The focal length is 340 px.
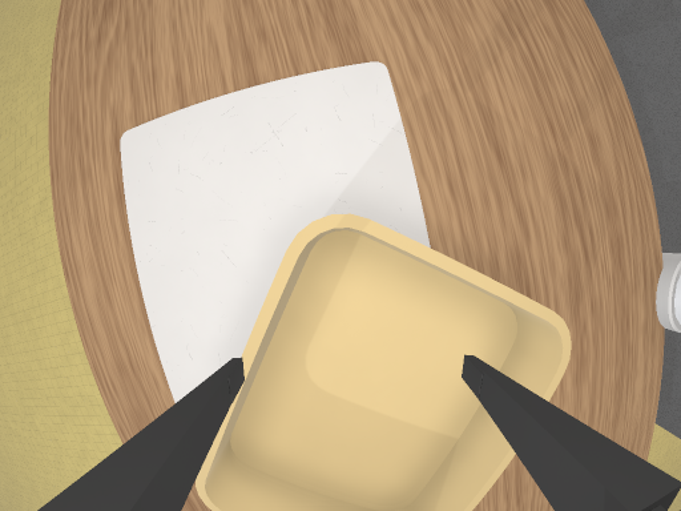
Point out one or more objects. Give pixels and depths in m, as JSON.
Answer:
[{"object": "bin", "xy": [375, 379], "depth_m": 0.259}]

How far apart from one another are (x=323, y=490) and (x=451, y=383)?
0.514 feet

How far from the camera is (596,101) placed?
249mm

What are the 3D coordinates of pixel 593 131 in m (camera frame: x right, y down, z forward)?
(0.247, -0.121, 0.251)

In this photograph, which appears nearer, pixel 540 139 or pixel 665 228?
pixel 540 139

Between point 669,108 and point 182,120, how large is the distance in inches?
24.11

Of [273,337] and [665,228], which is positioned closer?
[273,337]

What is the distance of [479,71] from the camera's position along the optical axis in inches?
9.82

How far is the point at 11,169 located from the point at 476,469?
165.1cm

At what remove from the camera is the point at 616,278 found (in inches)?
10.16

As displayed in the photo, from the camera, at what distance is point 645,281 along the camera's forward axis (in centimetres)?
25.8

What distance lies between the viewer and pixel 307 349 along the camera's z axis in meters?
0.258

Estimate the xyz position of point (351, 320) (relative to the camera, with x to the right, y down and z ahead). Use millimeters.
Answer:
(9, 49, 256)

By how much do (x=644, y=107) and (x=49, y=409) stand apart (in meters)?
1.950

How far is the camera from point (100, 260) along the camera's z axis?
0.261 m

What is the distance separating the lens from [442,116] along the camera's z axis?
0.828ft

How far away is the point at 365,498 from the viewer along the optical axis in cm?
26.6
